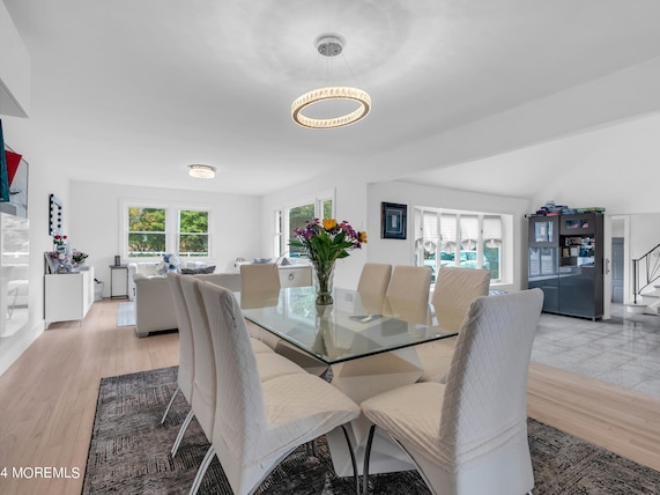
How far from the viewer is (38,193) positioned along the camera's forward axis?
430 cm

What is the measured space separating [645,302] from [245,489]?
7.43 metres

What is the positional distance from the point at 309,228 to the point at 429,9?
1.47 metres

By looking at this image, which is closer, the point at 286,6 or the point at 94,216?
the point at 286,6

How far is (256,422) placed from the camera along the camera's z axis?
3.79 ft

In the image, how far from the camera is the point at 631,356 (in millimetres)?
3472

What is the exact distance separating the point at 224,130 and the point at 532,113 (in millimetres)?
3155

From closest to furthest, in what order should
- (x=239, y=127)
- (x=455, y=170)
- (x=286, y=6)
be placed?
(x=286, y=6), (x=239, y=127), (x=455, y=170)

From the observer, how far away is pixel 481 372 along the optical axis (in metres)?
1.05

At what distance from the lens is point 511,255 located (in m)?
6.64

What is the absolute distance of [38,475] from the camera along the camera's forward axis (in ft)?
5.48

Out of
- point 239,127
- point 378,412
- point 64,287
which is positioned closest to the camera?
point 378,412

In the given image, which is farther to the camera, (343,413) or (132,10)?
(132,10)

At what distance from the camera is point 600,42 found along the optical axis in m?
2.17

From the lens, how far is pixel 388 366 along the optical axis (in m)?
1.86

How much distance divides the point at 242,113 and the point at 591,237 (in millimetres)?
5835

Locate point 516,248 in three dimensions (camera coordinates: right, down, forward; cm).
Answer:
(372, 1, 664)

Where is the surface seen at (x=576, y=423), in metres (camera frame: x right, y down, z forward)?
(1.59, 1.13, 2.13)

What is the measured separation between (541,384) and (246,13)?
3414mm

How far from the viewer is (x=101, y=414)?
7.40 feet

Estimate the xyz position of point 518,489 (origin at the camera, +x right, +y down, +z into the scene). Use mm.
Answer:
(676, 867, 1191)

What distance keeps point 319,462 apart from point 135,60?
2868 millimetres
